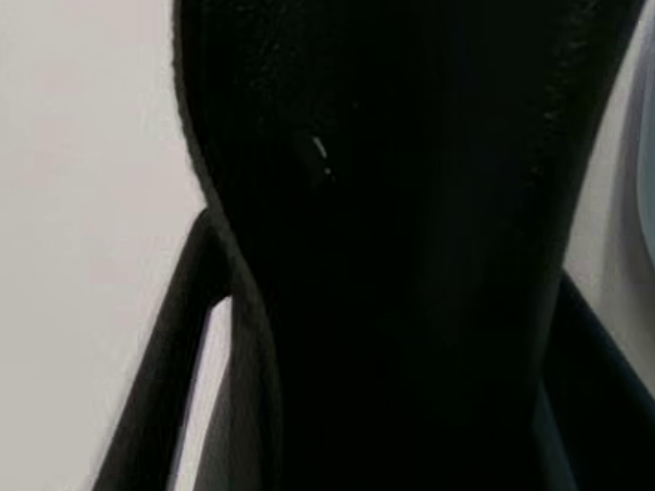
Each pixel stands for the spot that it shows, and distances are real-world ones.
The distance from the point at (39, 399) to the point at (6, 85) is 7.8 centimetres.
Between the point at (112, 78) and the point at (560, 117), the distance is 16.7 centimetres.
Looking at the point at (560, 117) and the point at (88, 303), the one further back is the point at (88, 303).
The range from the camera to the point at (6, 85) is 22.3 centimetres.
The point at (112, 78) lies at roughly 22.3 centimetres from the camera.
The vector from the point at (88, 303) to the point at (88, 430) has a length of 2.7 centimetres.
